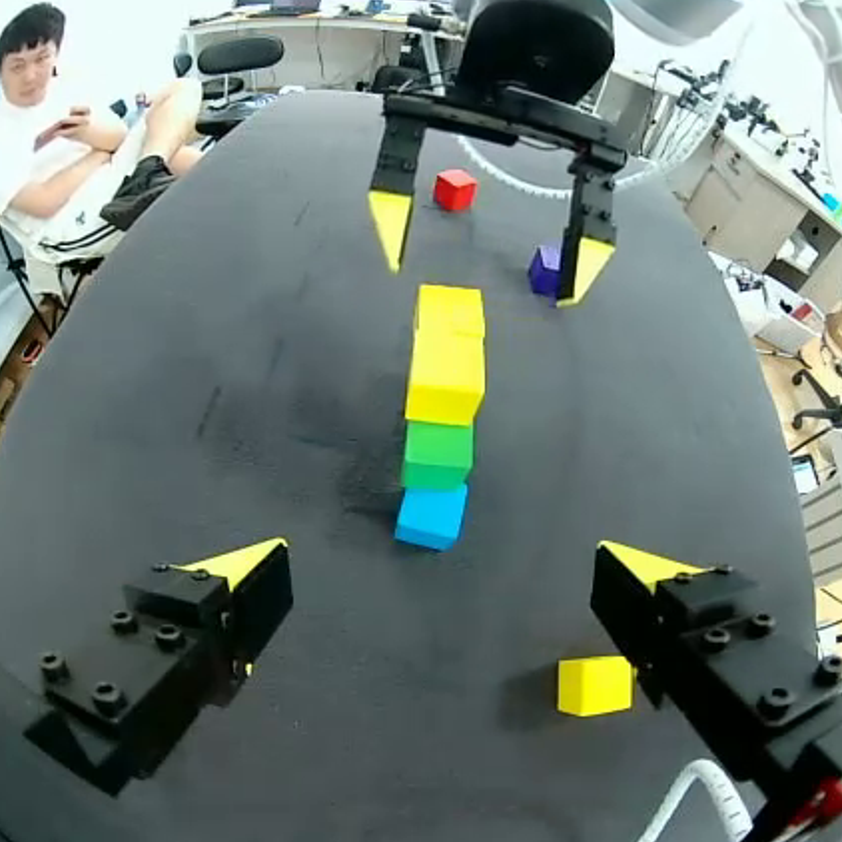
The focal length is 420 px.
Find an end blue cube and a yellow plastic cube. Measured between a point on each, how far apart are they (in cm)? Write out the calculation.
End blue cube: pixel (431, 515), depth ~ 20.1 cm
Yellow plastic cube: pixel (445, 306), depth ~ 19.6 cm
Gap in the image plane ~ 10.2 cm
Depth gap = 20.1 - 19.6 = 0.5 cm
Distance = sqrt(gap in the image plane**2 + depth gap**2) = sqrt(10.2**2 + 0.5**2) = 10.2 cm
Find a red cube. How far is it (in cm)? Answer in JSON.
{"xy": [453, 186], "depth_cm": 37.5}
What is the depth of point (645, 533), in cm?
24.4
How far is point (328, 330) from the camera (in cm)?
28.9
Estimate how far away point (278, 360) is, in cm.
26.8
